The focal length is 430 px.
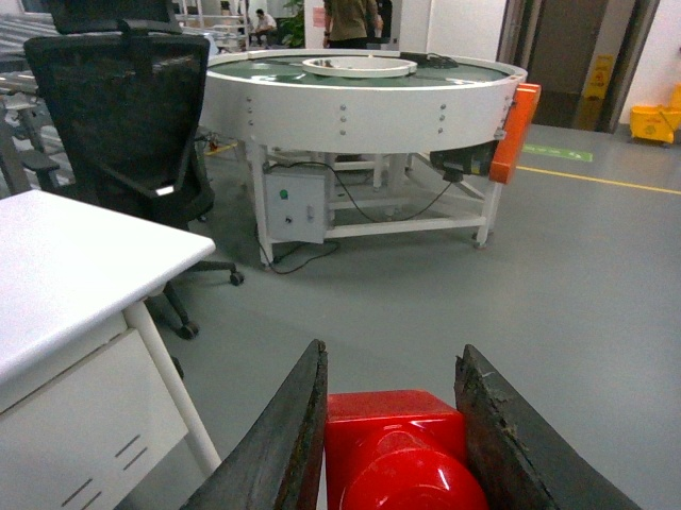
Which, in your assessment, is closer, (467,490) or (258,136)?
(467,490)

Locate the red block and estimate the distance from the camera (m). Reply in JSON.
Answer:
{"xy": [396, 442], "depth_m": 0.077}

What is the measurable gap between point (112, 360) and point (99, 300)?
0.219 metres

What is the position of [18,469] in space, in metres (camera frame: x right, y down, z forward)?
(-0.469, 0.292, 0.617)

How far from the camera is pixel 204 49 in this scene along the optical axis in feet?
4.449

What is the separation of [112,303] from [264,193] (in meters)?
1.332

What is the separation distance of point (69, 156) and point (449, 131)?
1315 millimetres

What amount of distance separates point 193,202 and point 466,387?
62.64 inches

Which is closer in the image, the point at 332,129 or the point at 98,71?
the point at 98,71

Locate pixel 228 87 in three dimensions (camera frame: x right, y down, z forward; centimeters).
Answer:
(-46.7, -70.9, 169.3)

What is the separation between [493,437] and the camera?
7.2 centimetres

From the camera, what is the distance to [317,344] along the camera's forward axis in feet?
0.316

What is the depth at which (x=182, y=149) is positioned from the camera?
147.0 centimetres

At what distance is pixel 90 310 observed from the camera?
1.766 ft

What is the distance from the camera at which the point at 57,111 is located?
1.146 m

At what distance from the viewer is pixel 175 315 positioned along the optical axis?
5.803 ft

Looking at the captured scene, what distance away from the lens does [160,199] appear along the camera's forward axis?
139.2 cm

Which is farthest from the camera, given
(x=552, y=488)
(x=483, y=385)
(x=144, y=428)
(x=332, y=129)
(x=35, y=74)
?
(x=332, y=129)
